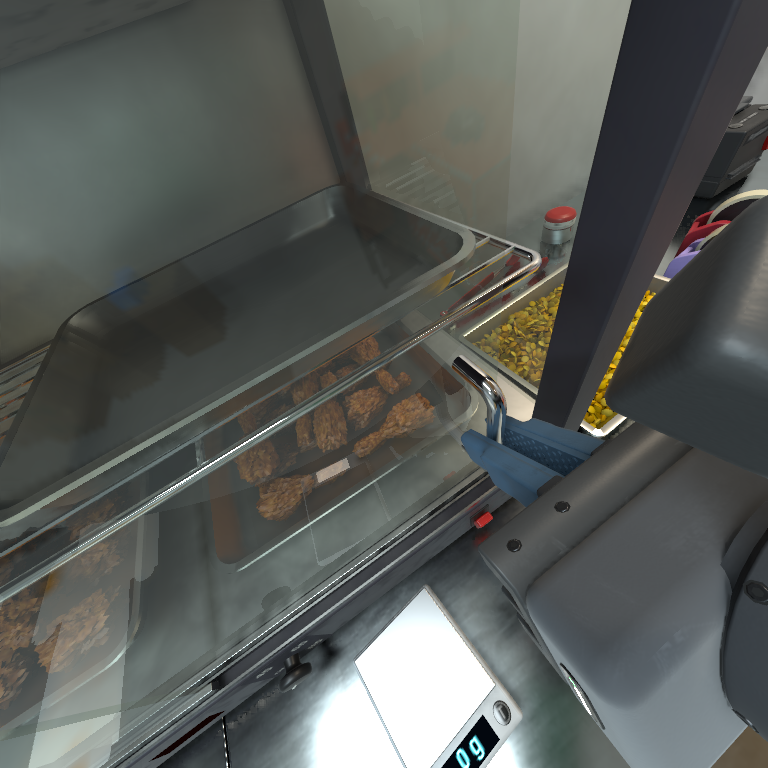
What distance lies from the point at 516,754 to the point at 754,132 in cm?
103.9

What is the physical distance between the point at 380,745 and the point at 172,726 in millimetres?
185

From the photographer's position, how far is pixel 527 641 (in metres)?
0.295

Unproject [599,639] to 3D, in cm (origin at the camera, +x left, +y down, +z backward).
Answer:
(-4.7, 5.6, -6.5)

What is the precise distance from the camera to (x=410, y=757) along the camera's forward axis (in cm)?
25.5

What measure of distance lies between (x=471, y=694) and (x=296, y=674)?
0.532ft

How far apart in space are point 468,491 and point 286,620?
0.216 metres

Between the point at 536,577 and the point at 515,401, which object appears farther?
the point at 515,401

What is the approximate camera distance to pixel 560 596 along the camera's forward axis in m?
0.075

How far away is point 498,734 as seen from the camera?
253mm

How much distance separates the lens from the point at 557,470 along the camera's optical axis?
0.150 m

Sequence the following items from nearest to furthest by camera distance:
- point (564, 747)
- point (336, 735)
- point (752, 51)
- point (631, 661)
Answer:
point (631, 661) < point (752, 51) < point (564, 747) < point (336, 735)

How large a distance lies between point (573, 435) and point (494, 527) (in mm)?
272

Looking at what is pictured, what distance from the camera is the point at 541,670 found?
280 millimetres

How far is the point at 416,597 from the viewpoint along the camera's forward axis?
32.3 cm

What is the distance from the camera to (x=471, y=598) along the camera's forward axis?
32.6 cm

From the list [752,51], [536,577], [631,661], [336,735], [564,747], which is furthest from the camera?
[336,735]

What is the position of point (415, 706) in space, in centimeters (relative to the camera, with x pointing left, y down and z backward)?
(-2.9, 29.8, -27.3)

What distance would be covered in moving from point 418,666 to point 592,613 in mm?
313

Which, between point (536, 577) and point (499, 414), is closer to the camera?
point (536, 577)

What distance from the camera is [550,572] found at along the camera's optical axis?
0.082 metres

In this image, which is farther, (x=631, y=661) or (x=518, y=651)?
(x=518, y=651)

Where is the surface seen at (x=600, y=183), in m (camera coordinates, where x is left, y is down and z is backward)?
(-0.109, -0.101, -0.148)
